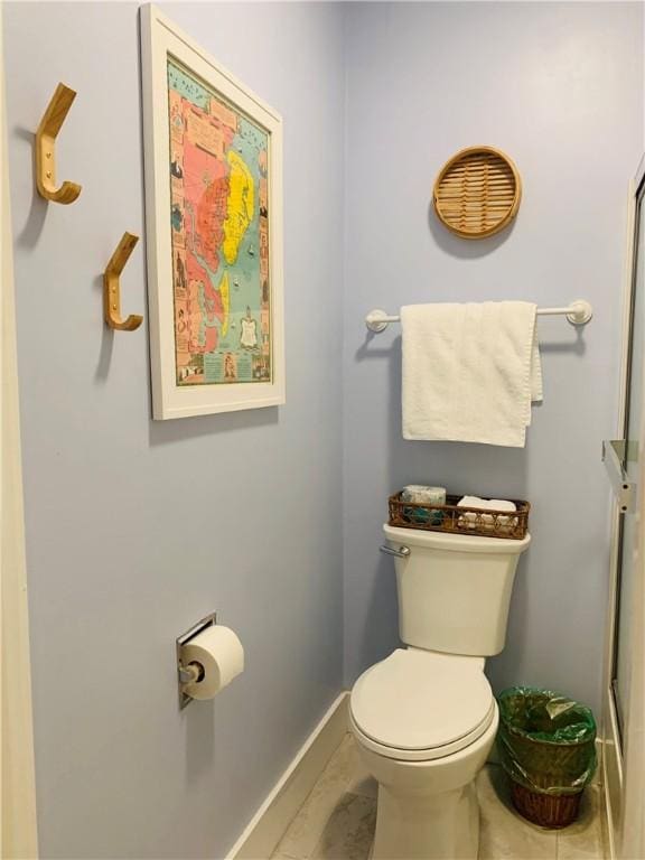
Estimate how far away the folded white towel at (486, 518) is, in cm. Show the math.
Edge pixels: (456, 505), (516, 509)
True size ≈ 18.1 cm
Size in pixels = √((516 − 456)² + (509 − 505)²) = 60 px
Focal length ≈ 620 px
Distance = focal length × true size ÷ size in pixels = 620 × 18.1 ÷ 60 = 187.0 cm
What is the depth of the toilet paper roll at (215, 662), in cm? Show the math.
Edge pixels: (211, 624), (211, 699)
True size ≈ 15.2 cm
Size in pixels = 699 − 624 = 75 px
Distance = focal length × true size ÷ size in pixels = 620 × 15.2 ÷ 75 = 125.7 cm
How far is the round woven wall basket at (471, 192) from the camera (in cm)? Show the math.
Edge pixels: (477, 146), (477, 240)
True size ≈ 29.0 cm
Size in pixels = 240 − 146 = 94 px
Distance = focal length × true size ÷ size in pixels = 620 × 29.0 ÷ 94 = 191.3 cm
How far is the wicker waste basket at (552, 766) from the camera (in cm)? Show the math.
Edge pixels: (546, 690), (546, 829)
True size ≈ 39.2 cm
Size in pixels = 829 − 690 = 139 px
Distance = focal length × true size ÷ size in pixels = 620 × 39.2 ÷ 139 = 174.8 cm
